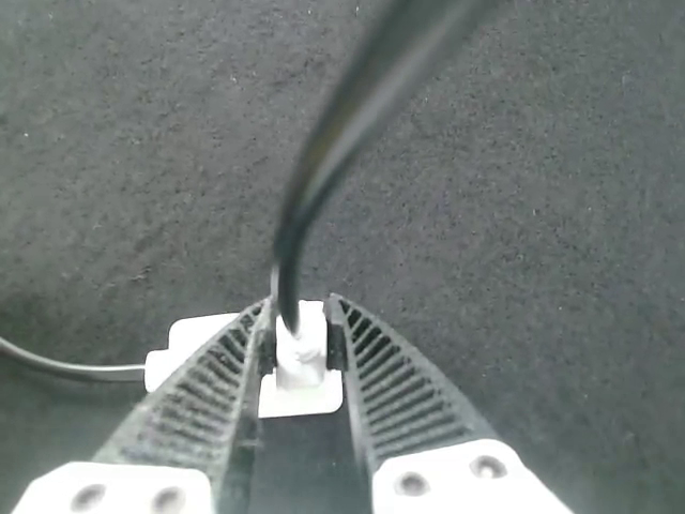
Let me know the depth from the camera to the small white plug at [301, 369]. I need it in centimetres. 12.4
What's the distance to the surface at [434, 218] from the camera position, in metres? 0.173
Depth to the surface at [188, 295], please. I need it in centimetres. 16.0
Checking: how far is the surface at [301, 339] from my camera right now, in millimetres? 122
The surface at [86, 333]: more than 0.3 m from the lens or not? nope
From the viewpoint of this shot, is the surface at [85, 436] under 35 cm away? yep
